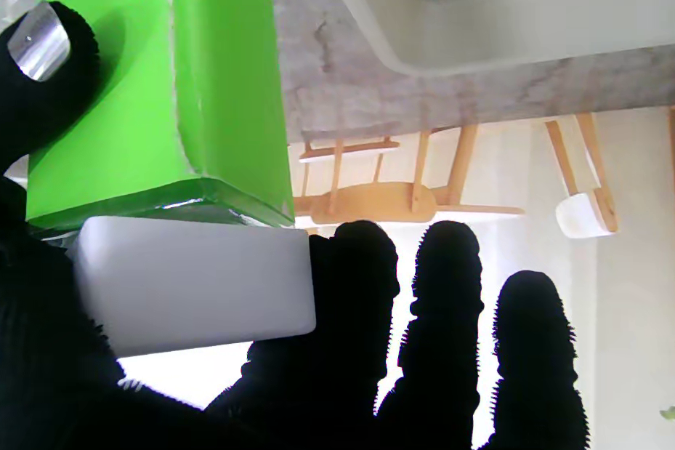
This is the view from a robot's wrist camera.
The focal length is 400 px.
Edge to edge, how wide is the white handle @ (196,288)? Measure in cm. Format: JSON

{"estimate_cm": 2.6}

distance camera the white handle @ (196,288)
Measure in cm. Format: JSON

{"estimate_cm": 8.2}

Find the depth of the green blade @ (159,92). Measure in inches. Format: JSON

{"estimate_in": 3.8}

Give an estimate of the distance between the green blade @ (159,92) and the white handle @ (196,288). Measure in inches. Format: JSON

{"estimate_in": 2.0}

